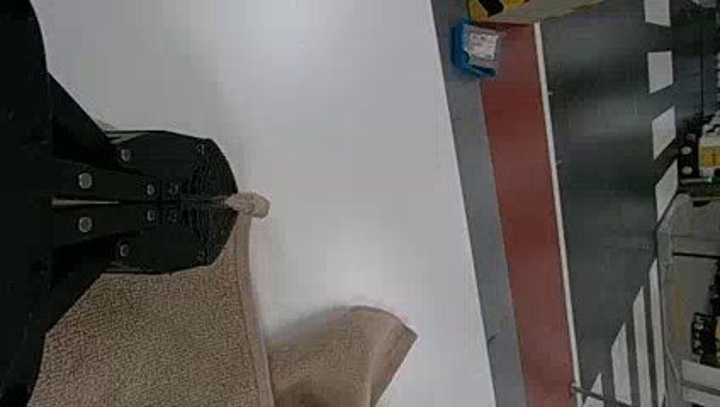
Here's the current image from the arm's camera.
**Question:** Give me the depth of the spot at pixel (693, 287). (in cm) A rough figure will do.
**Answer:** Depth: 729 centimetres.

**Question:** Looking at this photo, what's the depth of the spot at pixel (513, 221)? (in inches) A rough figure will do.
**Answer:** Maybe 89 inches.

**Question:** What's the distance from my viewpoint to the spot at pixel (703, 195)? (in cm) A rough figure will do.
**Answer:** I'd say 650 centimetres.

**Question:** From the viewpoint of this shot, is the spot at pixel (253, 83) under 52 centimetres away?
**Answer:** Yes.

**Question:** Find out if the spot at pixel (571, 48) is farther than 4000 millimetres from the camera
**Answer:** No.

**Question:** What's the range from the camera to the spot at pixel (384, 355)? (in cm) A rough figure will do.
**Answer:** I'd say 33 centimetres.

